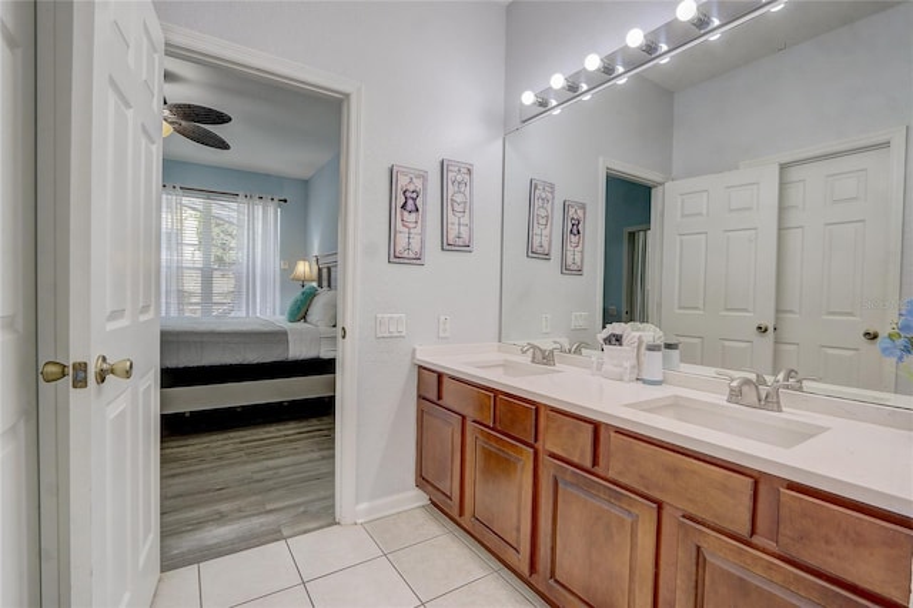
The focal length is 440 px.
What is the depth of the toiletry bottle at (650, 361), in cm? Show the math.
Edge pixels: (652, 342), (652, 384)
Real size ≈ 16.3 cm
Size in pixels = 384 - 342 = 42 px
Distance from the camera = focal length × real size / size in pixels = 440 × 16.3 / 42 = 170.8 cm
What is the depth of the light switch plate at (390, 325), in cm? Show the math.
Edge pixels: (375, 325), (405, 325)
Real size ≈ 15.4 cm
Size in pixels = 405 - 375 = 30 px
Distance from the camera = focal length × real size / size in pixels = 440 × 15.4 / 30 = 225.9 cm
